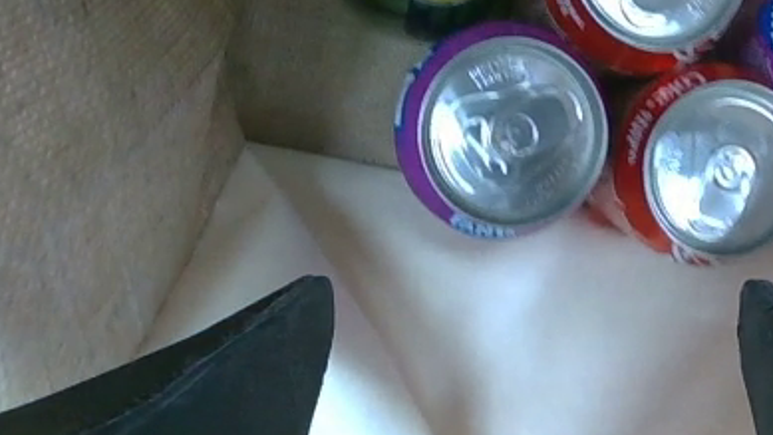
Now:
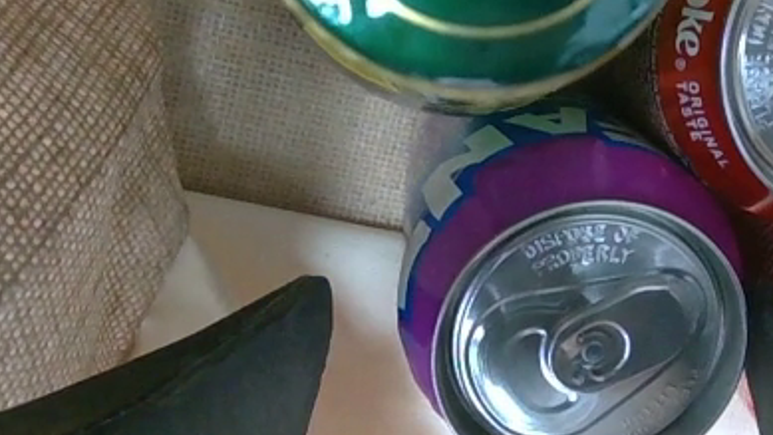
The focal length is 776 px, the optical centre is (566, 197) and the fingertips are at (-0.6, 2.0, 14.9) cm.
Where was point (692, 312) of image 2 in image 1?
[573, 113]
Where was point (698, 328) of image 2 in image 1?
[578, 124]
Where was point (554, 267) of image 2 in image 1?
[488, 80]
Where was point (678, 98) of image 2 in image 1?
out of view
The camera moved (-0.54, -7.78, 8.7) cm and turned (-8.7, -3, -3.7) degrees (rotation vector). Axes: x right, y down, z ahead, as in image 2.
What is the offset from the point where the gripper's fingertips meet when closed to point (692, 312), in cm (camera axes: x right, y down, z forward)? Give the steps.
Same point in image 1: (573, 113)
Lens distortion: small
Without the rotation = (573, 113) rotated by (8.7, 3, 3.7) degrees = (624, -7)
Parallax in y = -7 - 312 = -319 px
Pixels from centre = -7 - 197 = -204 px
Depth = (focal length * move down - pixels from centre * move ahead) / parallax = (776 * (-7.78) - (-204) * 8.7) / (-319) = (-6037.28 - (-1774.8)) / (-319) = -4262.48 / (-319) = 13.4 cm
Right of the camera = (x - centre x) * depth / focal length = (692 - 566) * 13.4 / 776 = 2.2 cm
Down from the camera = (y - centre y) * depth / focal length = (312 - 197) * 13.4 / 776 = 2.0 cm
Offset = (right, down, depth) - fingertips = (2.2, 2.0, 13.4) - (-0.6, 2.0, 14.9) = (2.8, 0.0, -1.5) cm
Is that point where the fingertips would close? maybe
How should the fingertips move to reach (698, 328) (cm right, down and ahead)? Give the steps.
Same point in image 1: (578, 124)
Lens distortion: small
Without the rotation = (578, 124) rotated by (8.7, 3, 3.7) degrees = (628, 4)
Parallax in y = 4 - 328 = -324 px
Pixels from centre = 4 - 197 = -193 px
Depth = (focal length * move down - pixels from centre * move ahead) / parallax = (776 * (-7.78) - (-193) * 8.7) / (-324) = (-6037.28 - (-1679.1)) / (-324) = -4358.18 / (-324) = 13.5 cm
Right of the camera = (x - centre x) * depth / focal length = (698 - 566) * 13.5 / 776 = 2.3 cm
Down from the camera = (y - centre y) * depth / focal length = (328 - 197) * 13.5 / 776 = 2.3 cm
Offset = (right, down, depth) - fingertips = (2.3, 2.3, 13.5) - (-0.6, 2.0, 14.9) = (2.9, 0.3, -1.4) cm
Is that point where the fingertips would close? maybe
